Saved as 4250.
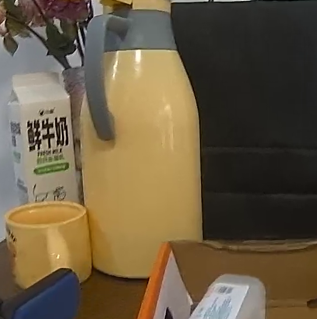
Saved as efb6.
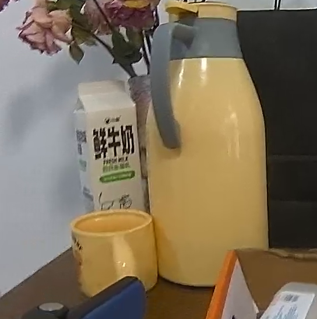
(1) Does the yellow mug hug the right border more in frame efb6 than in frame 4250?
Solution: Yes
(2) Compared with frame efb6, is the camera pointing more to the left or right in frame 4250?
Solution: Right
